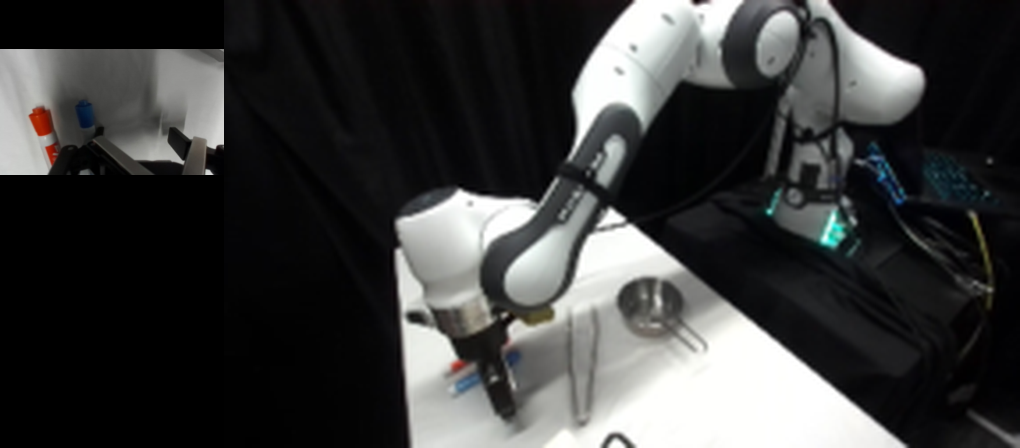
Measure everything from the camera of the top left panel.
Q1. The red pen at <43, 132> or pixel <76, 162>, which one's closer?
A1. Pixel <76, 162>.

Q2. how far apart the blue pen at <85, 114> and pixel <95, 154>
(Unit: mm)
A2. About 50 mm.

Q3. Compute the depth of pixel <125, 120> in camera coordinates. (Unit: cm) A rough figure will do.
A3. About 15 cm.

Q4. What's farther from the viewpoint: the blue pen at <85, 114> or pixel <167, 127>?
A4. Pixel <167, 127>.

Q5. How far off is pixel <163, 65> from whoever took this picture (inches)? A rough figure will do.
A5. About 5 in.

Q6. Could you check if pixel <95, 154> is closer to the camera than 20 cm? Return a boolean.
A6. True

